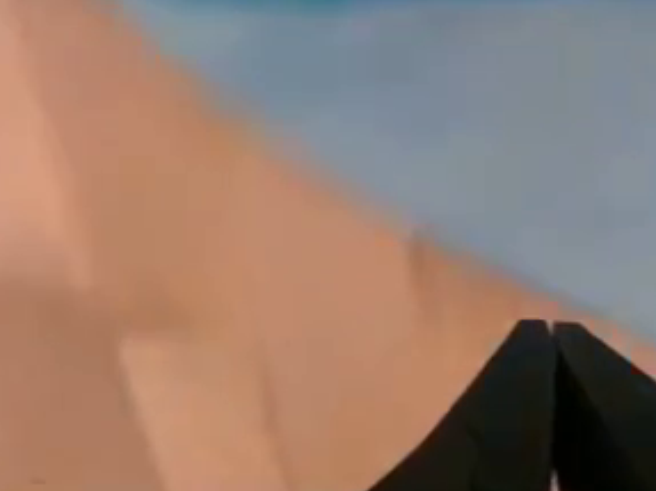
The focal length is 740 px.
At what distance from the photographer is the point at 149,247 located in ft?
0.732

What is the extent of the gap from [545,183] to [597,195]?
0.041 ft

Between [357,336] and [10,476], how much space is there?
0.163 metres

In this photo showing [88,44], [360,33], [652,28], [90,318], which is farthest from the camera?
[90,318]

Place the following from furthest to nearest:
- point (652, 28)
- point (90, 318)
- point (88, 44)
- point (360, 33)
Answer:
point (90, 318) → point (88, 44) → point (360, 33) → point (652, 28)

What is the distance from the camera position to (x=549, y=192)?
6.73 inches

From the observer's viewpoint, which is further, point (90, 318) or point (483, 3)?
point (90, 318)

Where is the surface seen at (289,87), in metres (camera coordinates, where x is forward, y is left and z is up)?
(0.182, 0.008, 0.037)

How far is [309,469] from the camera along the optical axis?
0.250m

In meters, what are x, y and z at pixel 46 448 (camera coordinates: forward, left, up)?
(0.288, 0.096, -0.071)

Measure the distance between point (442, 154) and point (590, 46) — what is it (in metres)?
0.043

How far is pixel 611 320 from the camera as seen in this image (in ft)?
0.595

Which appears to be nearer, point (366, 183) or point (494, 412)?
point (494, 412)

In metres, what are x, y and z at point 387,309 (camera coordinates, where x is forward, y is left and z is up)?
(0.206, -0.017, -0.017)

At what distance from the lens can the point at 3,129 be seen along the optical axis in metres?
0.219

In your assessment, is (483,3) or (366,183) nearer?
(483,3)

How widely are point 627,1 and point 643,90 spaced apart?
19 millimetres

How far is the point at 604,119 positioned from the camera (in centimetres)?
15.7

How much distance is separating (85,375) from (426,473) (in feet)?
0.710

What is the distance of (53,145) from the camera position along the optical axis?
0.708 feet

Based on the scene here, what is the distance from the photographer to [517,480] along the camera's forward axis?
6.0cm

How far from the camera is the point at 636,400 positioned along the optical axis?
0.240ft

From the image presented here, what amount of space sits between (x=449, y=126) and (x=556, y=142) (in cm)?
2.5
